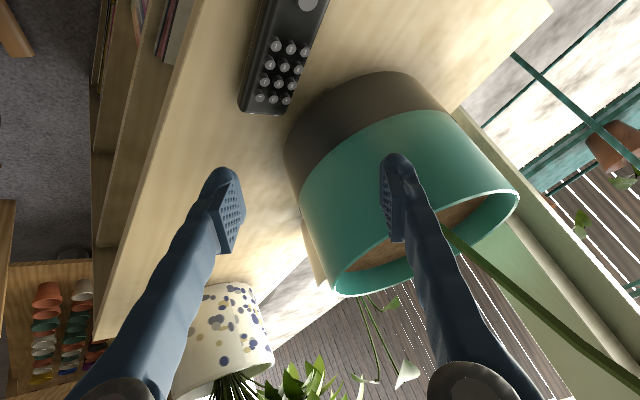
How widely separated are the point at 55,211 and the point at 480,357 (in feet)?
5.704

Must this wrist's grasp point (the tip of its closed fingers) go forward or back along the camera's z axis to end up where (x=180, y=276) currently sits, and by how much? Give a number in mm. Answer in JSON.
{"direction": "back", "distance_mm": 67}

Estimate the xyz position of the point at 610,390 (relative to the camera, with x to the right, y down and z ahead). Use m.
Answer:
(0.308, 0.202, 0.341)

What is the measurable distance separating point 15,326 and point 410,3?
1.989 meters

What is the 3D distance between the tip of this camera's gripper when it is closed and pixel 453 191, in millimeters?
120

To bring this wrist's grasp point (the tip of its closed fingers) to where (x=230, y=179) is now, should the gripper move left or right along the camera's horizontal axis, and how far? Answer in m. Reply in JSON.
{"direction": "left", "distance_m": 0.040}

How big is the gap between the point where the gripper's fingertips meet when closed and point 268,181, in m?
0.232

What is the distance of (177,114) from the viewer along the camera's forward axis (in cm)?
27.6

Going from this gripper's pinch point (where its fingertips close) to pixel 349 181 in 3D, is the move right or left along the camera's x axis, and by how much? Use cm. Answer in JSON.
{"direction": "right", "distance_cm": 3.0}

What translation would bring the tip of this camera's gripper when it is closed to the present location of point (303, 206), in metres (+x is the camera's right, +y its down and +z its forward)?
(-0.011, 0.013, 0.149)

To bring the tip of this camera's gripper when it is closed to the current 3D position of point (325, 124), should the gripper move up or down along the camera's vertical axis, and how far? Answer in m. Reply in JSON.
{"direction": "up", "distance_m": 0.064}

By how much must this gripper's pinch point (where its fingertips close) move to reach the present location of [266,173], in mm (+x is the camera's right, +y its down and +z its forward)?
(-59, -26, 210)

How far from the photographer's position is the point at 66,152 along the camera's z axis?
1164 millimetres

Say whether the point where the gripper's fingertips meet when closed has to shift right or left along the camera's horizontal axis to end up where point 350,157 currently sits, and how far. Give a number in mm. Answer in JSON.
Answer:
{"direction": "right", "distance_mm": 31}

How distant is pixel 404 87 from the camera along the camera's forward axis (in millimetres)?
307

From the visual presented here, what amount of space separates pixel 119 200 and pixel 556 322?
0.661 m

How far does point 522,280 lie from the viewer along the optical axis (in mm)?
409

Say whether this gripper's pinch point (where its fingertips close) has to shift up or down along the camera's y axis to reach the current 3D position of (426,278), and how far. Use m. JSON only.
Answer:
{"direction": "down", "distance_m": 0.031}

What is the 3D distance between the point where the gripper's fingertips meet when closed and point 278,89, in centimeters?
13.2

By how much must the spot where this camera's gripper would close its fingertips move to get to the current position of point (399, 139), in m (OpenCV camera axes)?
(0.071, -0.044, 0.090)
